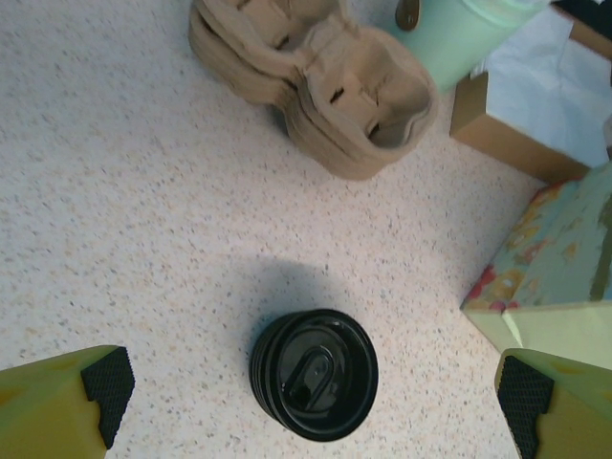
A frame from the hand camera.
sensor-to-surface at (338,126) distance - 11.2 inches.
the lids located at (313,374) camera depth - 10.9 inches.
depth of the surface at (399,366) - 14.1 inches.
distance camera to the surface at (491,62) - 17.0 inches.
